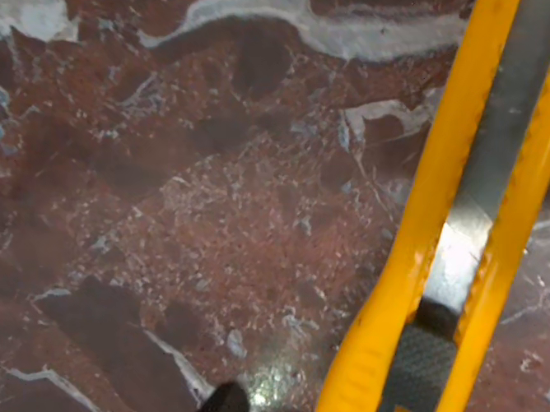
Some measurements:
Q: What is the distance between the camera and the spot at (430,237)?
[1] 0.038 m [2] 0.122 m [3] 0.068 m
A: [2]
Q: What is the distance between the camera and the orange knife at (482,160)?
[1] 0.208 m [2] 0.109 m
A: [2]
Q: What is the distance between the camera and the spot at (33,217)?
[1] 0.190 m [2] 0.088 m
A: [1]
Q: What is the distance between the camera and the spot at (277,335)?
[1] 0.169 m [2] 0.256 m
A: [1]
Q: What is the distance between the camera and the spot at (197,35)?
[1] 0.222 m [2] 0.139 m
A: [2]
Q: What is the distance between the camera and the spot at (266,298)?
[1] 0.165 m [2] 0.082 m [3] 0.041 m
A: [1]
